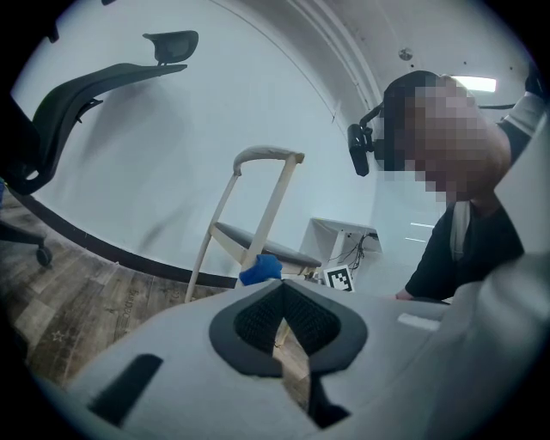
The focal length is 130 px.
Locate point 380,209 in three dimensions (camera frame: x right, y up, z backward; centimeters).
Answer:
(178.1, 17.7, -191.8)

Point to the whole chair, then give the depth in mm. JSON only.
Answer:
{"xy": [273, 212], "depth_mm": 294}

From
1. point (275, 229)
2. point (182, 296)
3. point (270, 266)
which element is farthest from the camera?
point (275, 229)

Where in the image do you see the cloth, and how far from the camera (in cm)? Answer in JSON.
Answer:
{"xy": [260, 271], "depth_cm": 25.3}

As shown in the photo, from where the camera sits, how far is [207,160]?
0.645 meters

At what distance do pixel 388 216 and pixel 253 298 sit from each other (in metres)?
2.512

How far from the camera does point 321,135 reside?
1282 mm

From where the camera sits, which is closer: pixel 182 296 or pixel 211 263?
pixel 182 296

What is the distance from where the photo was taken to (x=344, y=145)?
165.3cm

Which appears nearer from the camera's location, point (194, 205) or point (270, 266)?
point (270, 266)

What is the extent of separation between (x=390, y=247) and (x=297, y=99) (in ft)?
7.529

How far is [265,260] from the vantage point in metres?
0.265

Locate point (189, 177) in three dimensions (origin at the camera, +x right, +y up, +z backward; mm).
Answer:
(-479, 227, -601)

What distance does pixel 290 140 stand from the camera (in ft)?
3.311

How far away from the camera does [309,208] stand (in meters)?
1.269

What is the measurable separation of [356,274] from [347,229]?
1.238 m

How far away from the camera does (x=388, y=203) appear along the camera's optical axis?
1830 millimetres

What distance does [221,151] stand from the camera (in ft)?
2.247

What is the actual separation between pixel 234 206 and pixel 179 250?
1.362 ft
